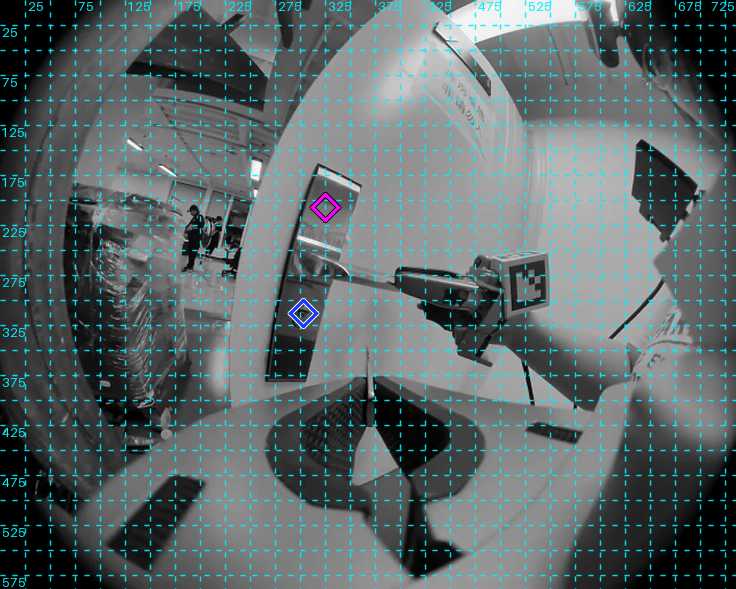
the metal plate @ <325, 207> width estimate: 6.8 centimetres
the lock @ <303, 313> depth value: 23.8 centimetres
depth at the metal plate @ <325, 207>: 21.1 centimetres
